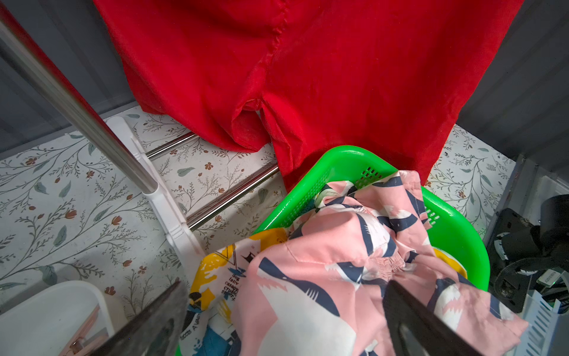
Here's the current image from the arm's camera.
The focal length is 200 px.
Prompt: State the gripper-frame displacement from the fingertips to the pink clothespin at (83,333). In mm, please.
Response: 253 to the left, 189 down and 79 forward

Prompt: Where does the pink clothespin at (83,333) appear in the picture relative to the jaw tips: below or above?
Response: below

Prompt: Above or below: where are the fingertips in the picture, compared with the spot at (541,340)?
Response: above

